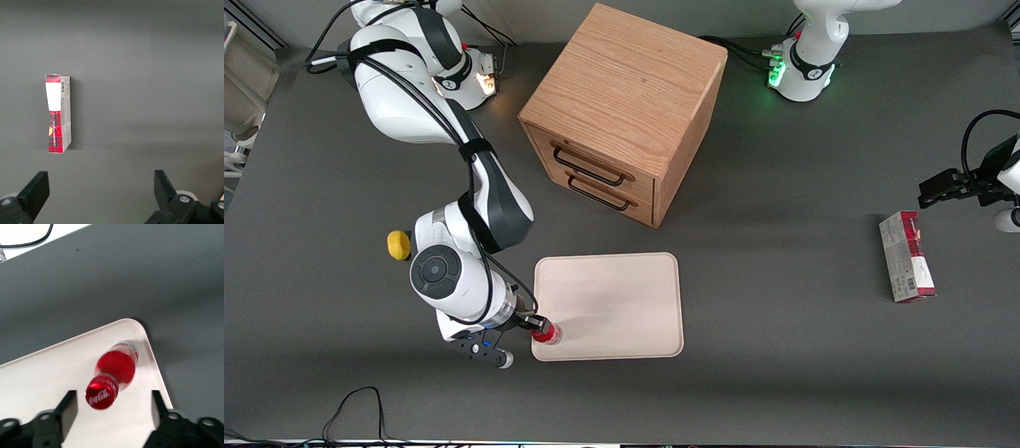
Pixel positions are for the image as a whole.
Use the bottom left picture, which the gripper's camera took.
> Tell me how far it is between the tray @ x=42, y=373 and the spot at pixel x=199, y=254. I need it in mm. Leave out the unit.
358
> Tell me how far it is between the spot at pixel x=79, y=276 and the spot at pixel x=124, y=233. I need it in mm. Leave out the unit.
107
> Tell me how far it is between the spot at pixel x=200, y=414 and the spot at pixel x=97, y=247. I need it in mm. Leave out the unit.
353
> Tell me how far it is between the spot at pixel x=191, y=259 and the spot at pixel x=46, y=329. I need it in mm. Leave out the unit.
289
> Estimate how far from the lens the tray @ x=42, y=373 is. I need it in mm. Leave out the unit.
356
